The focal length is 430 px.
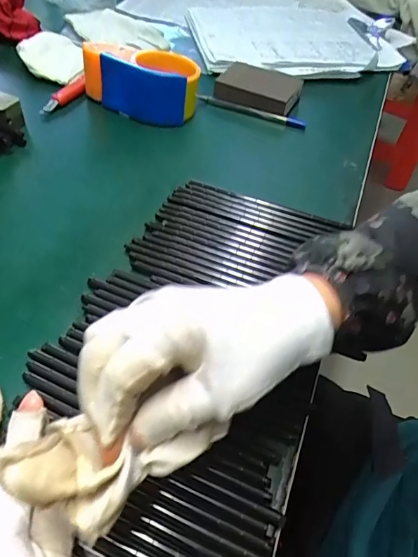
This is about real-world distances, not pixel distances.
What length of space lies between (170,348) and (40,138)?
0.389m

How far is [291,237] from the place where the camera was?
15.45 inches

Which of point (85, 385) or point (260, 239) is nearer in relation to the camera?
point (85, 385)

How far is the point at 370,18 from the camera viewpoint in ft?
2.551

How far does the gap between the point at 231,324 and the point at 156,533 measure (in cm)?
12.7

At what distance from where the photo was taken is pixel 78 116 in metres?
0.532

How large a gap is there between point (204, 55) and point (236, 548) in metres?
0.599

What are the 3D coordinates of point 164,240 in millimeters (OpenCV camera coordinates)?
(-39, -33, 378)

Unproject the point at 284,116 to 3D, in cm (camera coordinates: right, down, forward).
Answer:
(9.3, -19.9, 52.9)

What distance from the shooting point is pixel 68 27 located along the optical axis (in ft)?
2.207

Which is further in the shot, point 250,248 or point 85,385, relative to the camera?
point 250,248

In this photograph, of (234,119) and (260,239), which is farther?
(234,119)

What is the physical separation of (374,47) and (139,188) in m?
0.503

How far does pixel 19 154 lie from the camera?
45.7 centimetres

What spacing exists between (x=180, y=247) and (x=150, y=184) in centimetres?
10.7

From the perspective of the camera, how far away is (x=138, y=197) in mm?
426

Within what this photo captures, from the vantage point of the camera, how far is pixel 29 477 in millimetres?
179

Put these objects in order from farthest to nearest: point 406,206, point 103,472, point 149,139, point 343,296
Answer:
point 149,139
point 406,206
point 343,296
point 103,472

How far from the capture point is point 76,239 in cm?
38.3

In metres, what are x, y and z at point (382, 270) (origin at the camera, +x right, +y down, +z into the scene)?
(0.093, -0.004, 0.230)

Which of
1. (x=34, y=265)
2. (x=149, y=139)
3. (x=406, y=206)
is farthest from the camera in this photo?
(x=149, y=139)

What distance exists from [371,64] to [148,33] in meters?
0.344

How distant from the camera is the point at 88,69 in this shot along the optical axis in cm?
50.8
